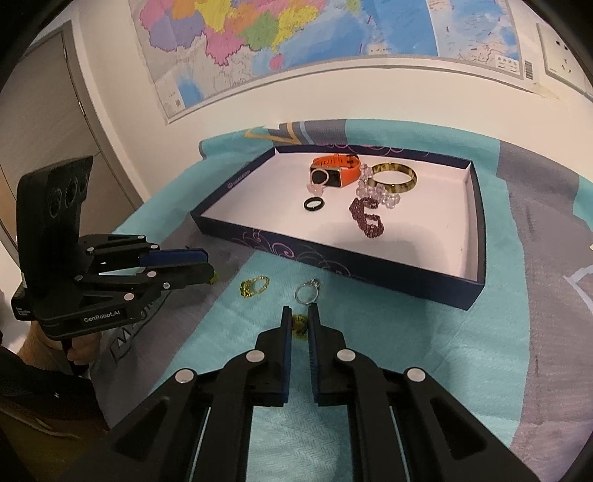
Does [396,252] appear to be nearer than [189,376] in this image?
No

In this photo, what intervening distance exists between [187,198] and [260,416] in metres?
0.372

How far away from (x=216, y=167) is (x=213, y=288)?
341mm

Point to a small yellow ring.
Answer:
[298, 323]

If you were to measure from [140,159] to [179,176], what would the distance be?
2.486 ft

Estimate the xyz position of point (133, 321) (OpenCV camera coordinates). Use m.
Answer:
(-0.104, 0.041, 0.113)

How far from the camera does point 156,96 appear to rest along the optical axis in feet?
1.672

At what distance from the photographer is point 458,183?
21.4 cm

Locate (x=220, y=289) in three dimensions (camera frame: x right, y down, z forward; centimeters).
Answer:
(-7.1, 3.0, 19.9)

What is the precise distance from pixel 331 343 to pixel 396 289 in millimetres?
85

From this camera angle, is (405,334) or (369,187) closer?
(405,334)

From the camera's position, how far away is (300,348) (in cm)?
14.4

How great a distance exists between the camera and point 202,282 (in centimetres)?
16.4

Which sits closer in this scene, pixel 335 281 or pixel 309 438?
pixel 309 438

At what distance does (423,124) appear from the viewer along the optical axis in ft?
0.859

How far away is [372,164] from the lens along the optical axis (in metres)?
0.267

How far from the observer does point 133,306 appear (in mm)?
110

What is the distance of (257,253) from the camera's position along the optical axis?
0.218 meters
